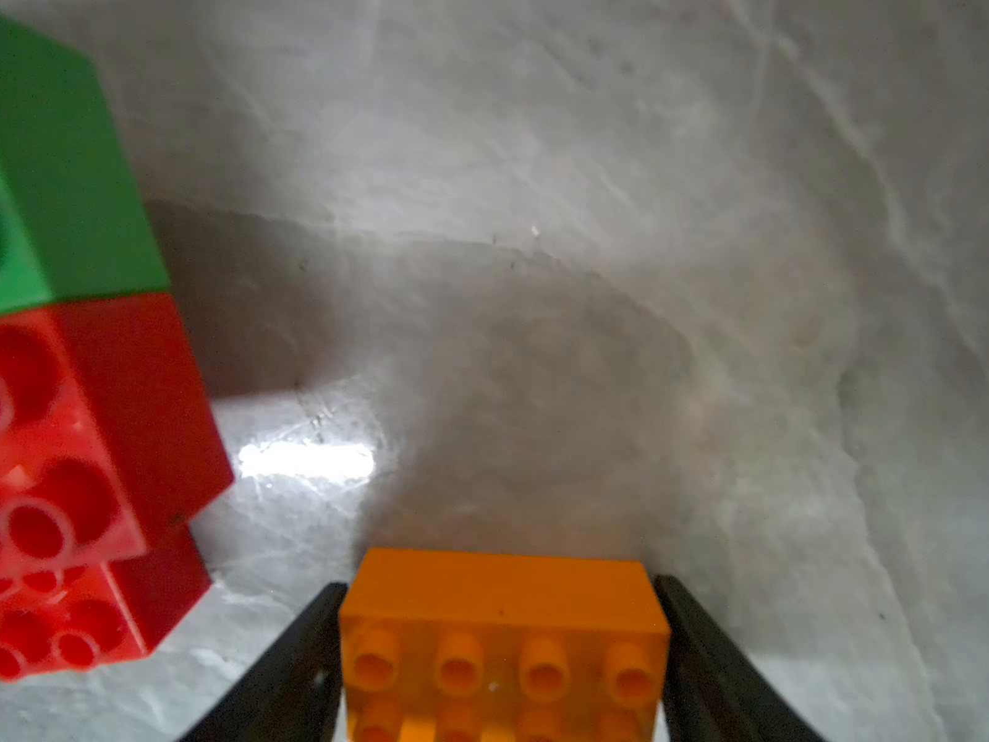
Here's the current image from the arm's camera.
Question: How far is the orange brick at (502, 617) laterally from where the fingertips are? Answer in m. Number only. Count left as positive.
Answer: -0.002

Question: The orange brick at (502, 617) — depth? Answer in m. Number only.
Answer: 0.081

